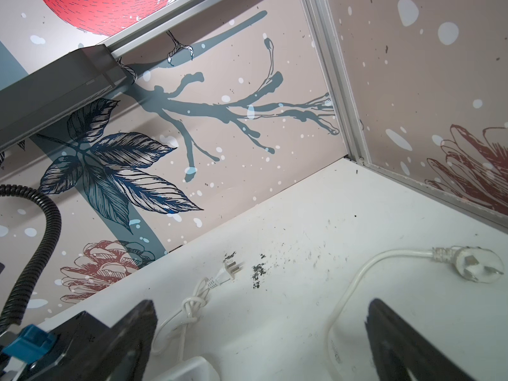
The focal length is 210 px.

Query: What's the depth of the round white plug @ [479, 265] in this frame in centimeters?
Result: I'd estimate 19.6 cm.
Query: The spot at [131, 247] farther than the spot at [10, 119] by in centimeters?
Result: That's about 26.5 cm.
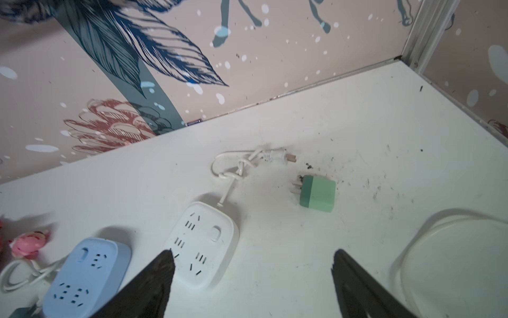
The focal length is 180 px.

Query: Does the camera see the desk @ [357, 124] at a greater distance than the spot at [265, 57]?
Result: Nope.
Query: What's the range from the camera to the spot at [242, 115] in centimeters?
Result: It's 41.8 cm away.
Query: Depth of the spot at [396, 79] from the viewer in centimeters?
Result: Its depth is about 36.7 cm.
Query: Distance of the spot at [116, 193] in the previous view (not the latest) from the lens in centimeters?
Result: Roughly 54.1 cm from the viewpoint.
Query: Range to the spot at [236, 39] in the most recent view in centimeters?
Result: Roughly 35.3 cm from the viewpoint.
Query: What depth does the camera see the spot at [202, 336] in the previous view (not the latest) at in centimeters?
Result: Looks like 30.7 cm.
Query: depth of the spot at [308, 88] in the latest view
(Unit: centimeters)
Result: The depth is 41.8 cm.
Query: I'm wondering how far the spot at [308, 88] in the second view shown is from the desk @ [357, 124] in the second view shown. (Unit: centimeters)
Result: Estimated: 14.2 cm.
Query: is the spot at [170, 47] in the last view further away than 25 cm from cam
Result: Yep.
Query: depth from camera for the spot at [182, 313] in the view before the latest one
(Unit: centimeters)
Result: I'd say 36.5 cm.
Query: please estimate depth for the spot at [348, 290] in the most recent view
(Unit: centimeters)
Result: Roughly 7.9 cm.
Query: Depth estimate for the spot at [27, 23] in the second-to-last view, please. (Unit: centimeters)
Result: Its depth is about 42.0 cm.
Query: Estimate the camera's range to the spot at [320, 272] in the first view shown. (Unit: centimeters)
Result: 29.9 cm.
